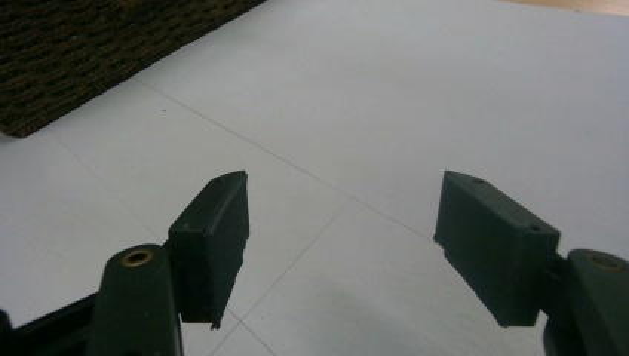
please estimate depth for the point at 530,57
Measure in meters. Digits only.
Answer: 0.266
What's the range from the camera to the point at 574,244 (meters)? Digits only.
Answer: 0.158
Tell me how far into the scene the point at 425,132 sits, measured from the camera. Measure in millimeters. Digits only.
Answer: 225
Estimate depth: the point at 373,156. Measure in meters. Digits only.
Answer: 0.217
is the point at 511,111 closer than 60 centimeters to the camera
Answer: yes
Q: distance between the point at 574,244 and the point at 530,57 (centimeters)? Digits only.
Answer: 17.8
